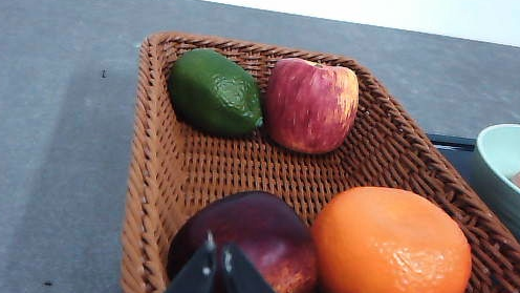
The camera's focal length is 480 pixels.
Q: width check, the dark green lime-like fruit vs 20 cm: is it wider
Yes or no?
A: no
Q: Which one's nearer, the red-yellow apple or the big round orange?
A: the big round orange
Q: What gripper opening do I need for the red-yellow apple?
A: 6.7 cm
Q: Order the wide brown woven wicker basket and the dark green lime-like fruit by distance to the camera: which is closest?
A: the wide brown woven wicker basket
